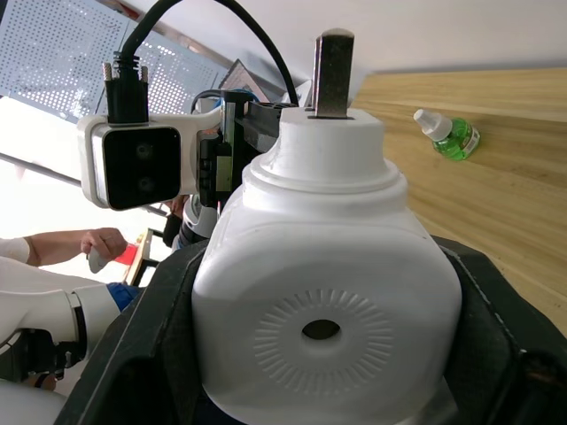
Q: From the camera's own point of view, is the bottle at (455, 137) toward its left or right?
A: right
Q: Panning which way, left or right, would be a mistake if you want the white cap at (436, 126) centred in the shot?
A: left
